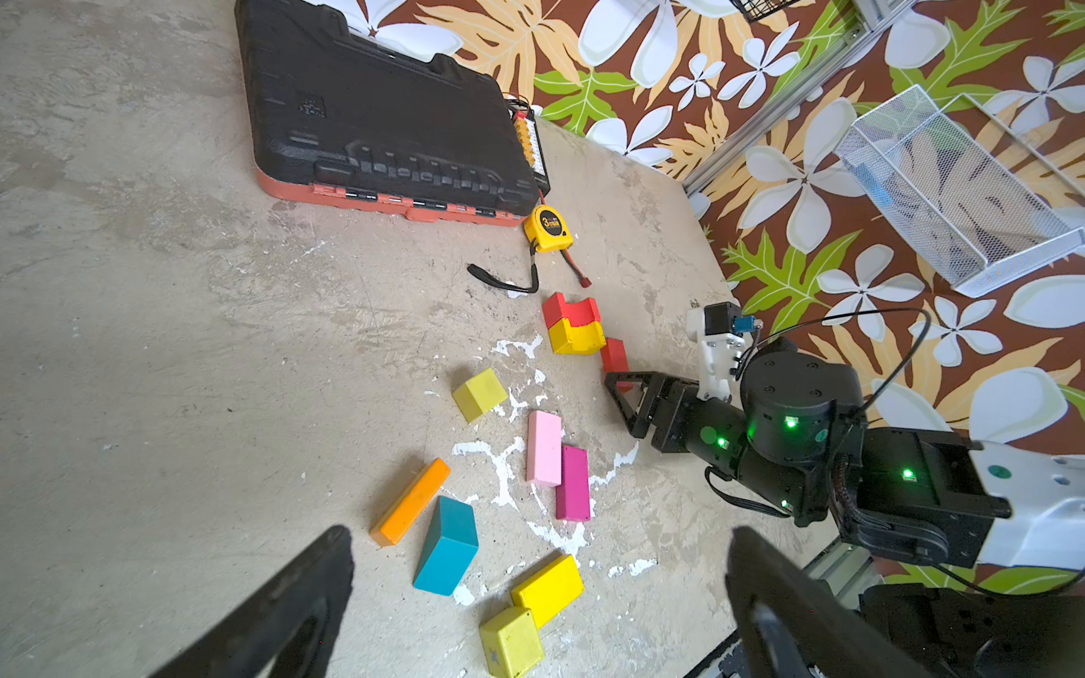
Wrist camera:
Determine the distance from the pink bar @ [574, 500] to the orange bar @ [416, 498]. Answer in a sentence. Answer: Measured point to point, the pink bar @ [574, 500] and the orange bar @ [416, 498] are 150 millimeters apart.
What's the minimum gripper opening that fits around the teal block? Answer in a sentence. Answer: The width of the teal block is 36 millimeters.
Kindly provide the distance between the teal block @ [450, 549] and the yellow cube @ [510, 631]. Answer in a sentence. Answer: A straight line from the teal block @ [450, 549] to the yellow cube @ [510, 631] would be 66 millimeters long.
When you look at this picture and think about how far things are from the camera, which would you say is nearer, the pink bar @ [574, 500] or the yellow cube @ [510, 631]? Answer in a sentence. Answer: Measured from the camera, the closer of the pink bar @ [574, 500] and the yellow cube @ [510, 631] is the yellow cube.
